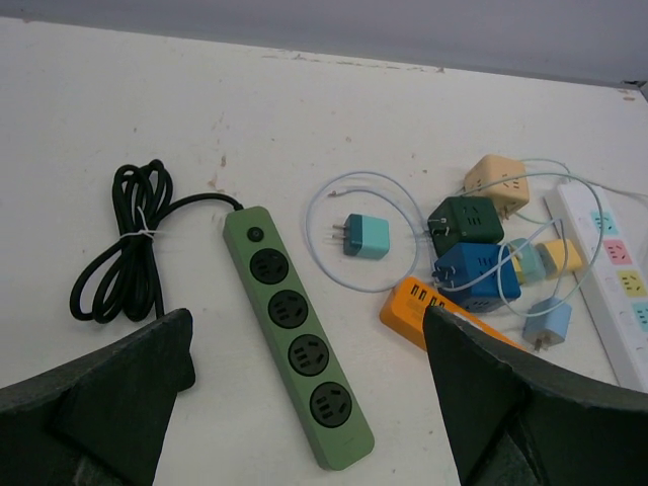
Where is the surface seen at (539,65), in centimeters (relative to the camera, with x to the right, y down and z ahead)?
(37.5, -32.5, 70.1)

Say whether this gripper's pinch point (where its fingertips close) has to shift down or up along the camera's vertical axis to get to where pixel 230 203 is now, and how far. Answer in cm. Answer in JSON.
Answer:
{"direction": "up", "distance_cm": 6.9}

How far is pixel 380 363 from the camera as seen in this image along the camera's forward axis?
386 millimetres

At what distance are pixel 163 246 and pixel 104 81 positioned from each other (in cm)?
22.5

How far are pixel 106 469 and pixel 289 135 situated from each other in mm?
439

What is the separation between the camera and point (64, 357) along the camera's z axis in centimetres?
32.0

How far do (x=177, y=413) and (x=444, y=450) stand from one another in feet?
0.794

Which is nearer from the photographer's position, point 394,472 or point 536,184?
point 394,472

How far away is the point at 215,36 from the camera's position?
0.549 m

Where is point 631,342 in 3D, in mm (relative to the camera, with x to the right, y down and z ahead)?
(337, 108, 437)

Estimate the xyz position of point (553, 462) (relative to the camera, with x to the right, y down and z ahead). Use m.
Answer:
(0.038, 0.037, 0.067)

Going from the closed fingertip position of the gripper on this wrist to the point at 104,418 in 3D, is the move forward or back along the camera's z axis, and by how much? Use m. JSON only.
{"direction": "back", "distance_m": 0.062}

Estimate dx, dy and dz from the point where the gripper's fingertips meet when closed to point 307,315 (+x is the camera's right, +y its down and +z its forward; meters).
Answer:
(-0.013, 0.038, 0.209)

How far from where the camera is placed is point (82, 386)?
7.9 cm

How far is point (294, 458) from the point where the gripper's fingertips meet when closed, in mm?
240

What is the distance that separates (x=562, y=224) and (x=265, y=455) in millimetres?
452

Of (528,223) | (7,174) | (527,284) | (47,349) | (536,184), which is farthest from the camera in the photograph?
(536,184)

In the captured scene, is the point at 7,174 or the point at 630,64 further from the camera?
the point at 630,64

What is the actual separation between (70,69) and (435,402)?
1.769 feet

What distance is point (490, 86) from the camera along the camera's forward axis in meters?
0.635

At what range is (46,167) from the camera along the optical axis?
0.388m

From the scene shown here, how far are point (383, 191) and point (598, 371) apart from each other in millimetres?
322

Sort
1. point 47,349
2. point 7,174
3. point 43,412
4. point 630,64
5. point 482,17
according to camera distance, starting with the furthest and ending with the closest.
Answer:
point 630,64 > point 482,17 > point 7,174 > point 47,349 > point 43,412

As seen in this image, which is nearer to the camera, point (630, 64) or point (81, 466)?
point (81, 466)

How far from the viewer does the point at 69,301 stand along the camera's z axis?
1.115 feet

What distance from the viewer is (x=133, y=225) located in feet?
1.172

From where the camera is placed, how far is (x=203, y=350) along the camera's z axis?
35.0cm
